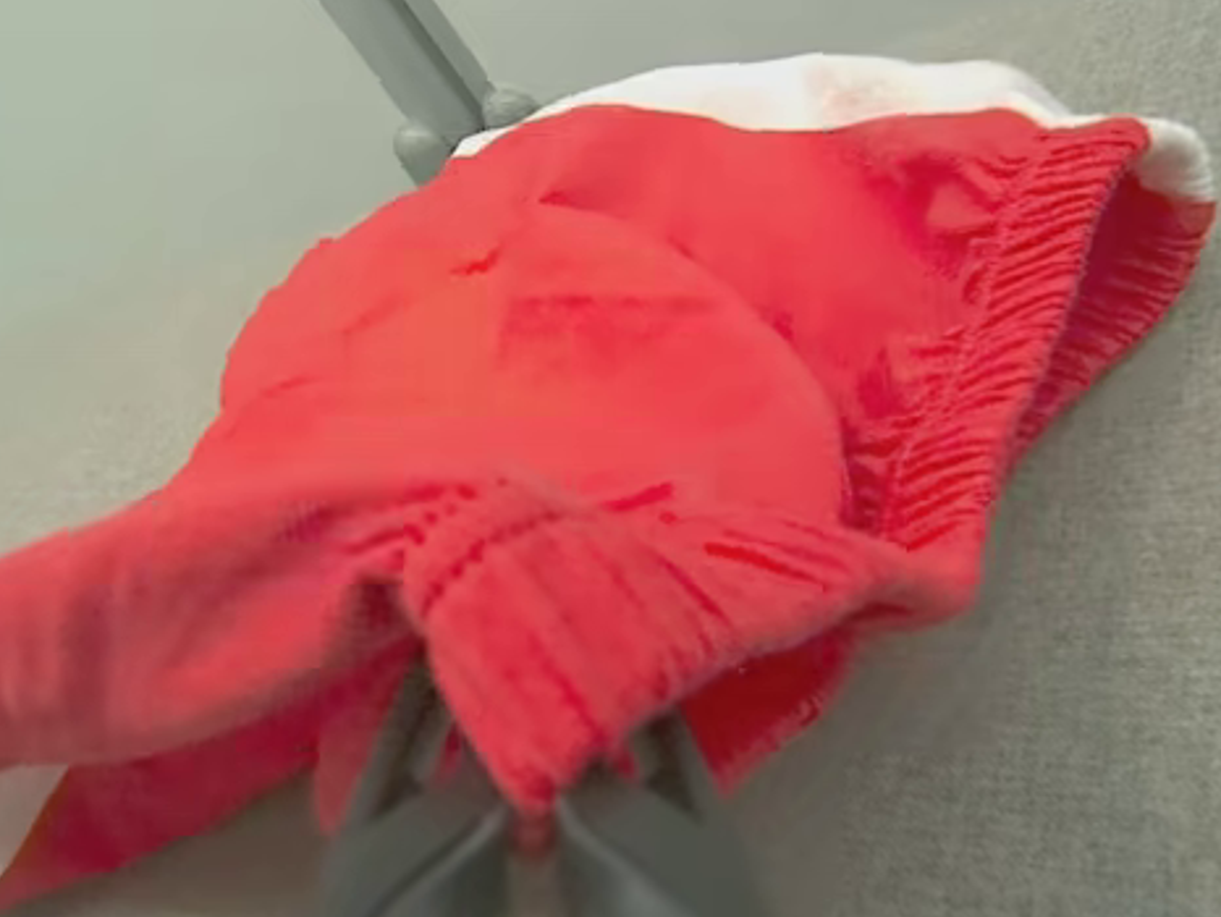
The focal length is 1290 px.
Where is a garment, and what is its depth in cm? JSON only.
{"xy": [784, 255], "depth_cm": 20.0}
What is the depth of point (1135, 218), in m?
0.199
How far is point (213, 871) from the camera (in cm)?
24.7
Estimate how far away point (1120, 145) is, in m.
0.184
